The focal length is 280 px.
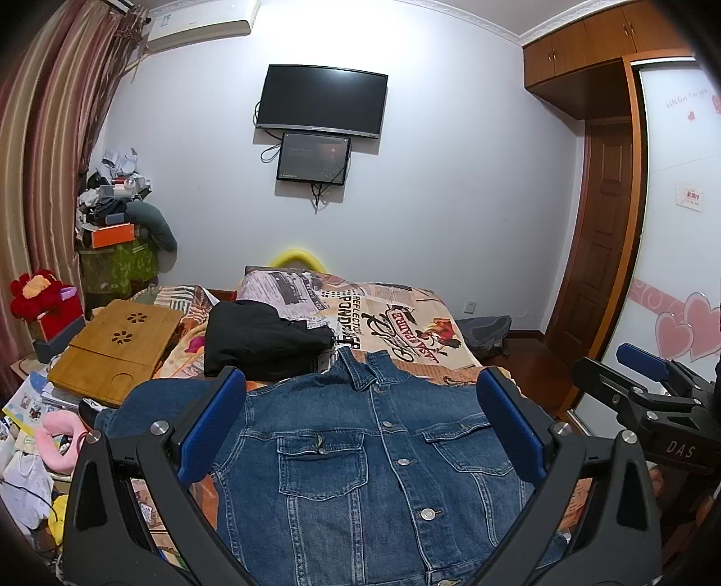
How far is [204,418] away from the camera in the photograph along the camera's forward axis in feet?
0.245

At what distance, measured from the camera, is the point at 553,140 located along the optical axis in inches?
63.00

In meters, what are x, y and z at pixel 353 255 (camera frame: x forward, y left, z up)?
(1.753, 0.051, 0.224)

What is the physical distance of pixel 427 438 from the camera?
381 millimetres

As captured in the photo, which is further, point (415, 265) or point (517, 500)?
point (415, 265)

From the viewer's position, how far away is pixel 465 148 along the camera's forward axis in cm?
158.3

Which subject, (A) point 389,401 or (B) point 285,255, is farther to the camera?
(B) point 285,255

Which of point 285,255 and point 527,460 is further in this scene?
point 285,255

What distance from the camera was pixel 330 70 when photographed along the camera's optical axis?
1265 millimetres

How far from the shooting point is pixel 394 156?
1.560 metres

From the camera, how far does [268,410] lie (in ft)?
1.411

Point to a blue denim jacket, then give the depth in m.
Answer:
(370,460), 0.333 m

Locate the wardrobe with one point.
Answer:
(676, 226)

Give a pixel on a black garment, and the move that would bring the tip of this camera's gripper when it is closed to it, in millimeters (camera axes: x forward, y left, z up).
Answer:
[262, 343], offset (383, 195, -69)

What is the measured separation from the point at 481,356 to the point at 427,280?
2.111 ft

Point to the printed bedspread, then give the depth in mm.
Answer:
(406, 325), 915 mm

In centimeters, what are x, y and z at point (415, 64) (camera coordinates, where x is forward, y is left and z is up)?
(134.3, -35.9, 148.6)

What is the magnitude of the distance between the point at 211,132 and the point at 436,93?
1.483 metres

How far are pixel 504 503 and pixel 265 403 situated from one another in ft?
1.360

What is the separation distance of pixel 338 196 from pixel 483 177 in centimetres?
100.4

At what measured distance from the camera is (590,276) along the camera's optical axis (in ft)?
5.194

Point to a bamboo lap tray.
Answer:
[117,347]
